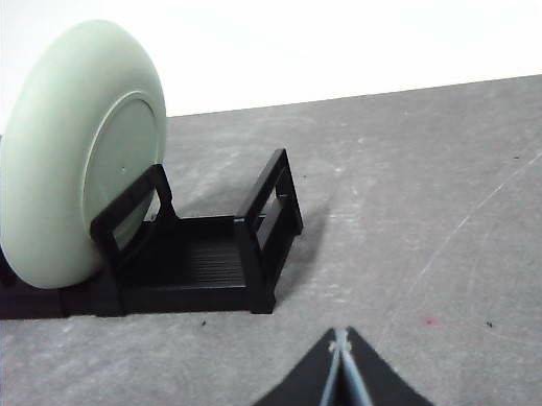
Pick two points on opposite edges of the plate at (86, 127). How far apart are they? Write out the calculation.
Real size ≈ 17.2 cm
Edge pixels: (10, 264), (138, 43)
Apparent size = √((138 − 10)² + (264 − 43)²) = 255 px
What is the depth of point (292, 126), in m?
0.68
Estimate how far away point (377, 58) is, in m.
0.74
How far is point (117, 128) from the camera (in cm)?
32.4
